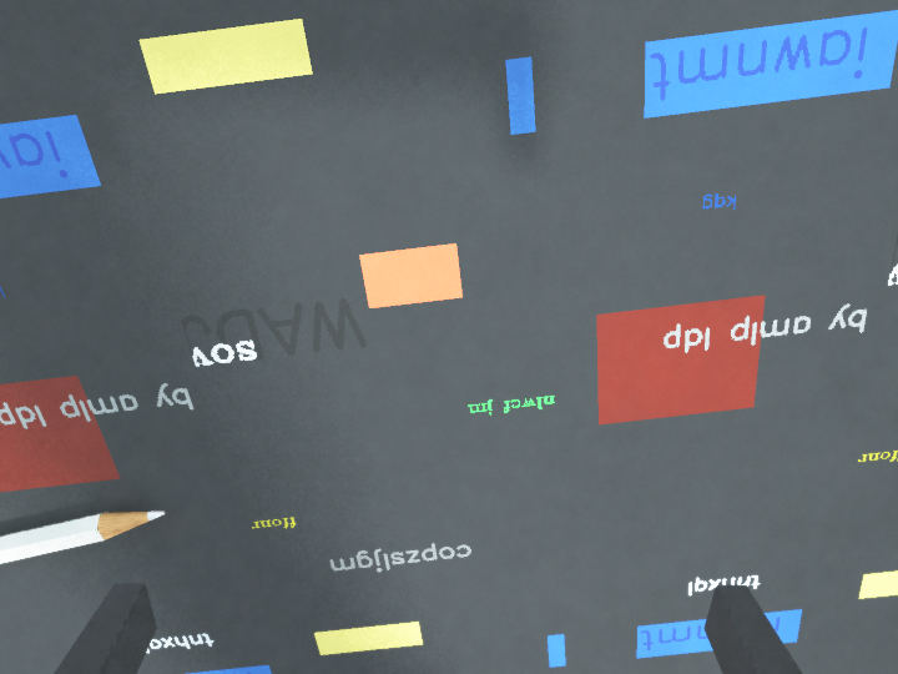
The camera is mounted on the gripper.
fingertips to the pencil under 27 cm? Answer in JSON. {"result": true}
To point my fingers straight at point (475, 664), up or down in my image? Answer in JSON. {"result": "down"}
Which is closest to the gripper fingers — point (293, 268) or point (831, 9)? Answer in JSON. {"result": "point (293, 268)"}
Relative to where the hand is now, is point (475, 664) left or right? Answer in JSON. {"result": "right"}
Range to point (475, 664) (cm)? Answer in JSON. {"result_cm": 29}
